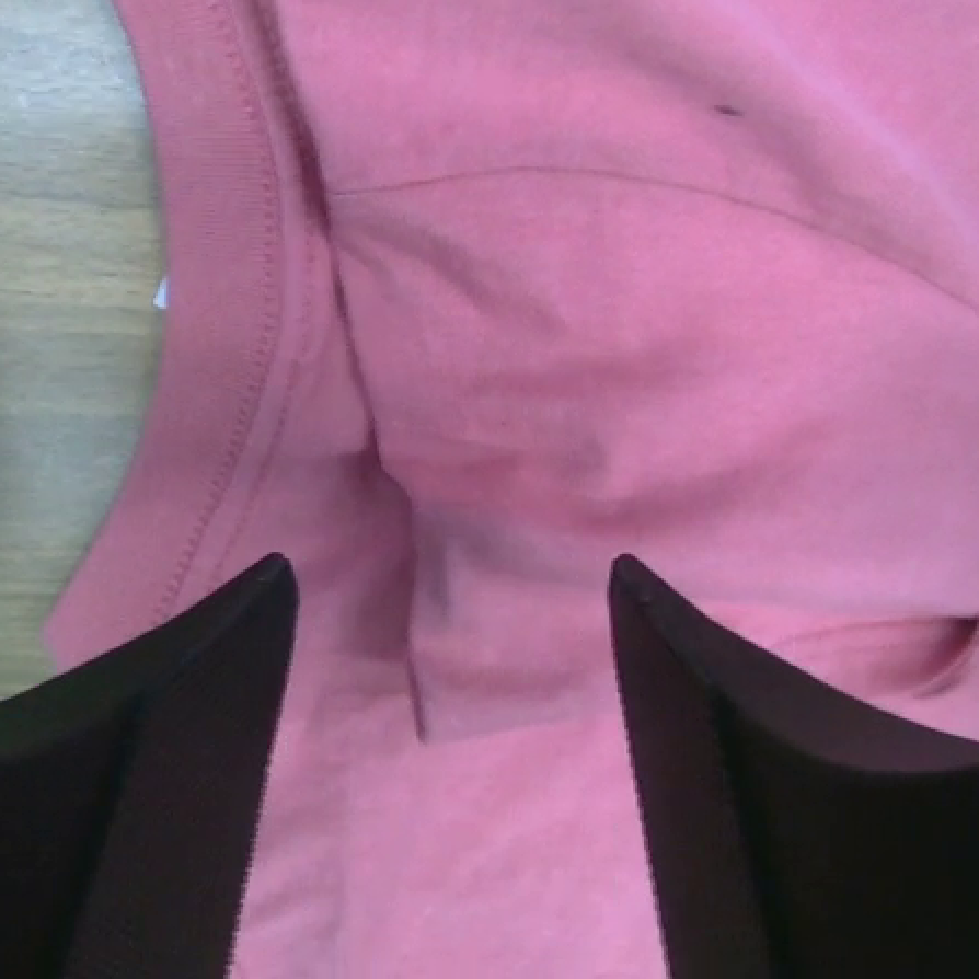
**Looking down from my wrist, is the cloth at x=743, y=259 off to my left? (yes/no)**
no

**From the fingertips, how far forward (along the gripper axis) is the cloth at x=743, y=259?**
3.3 in

